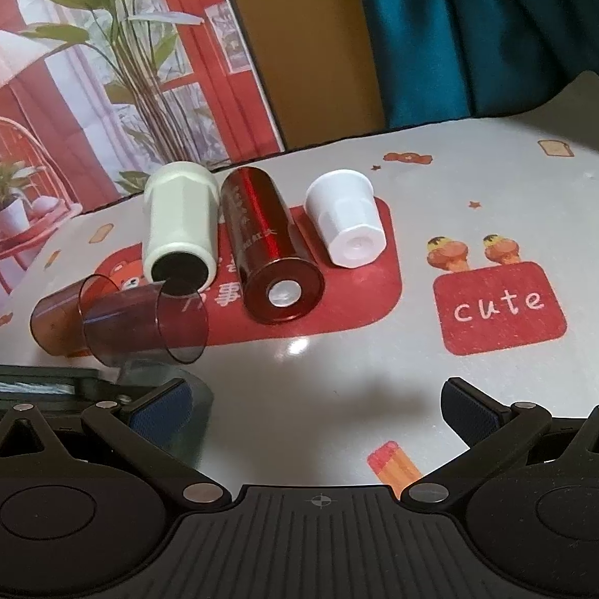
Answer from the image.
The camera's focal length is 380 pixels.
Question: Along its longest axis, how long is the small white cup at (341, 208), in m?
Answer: 0.086

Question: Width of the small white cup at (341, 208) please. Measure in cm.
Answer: 5.3

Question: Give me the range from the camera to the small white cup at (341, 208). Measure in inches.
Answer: 12.0

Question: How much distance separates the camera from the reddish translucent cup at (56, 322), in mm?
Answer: 312

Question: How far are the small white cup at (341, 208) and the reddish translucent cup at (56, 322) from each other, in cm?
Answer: 29.0

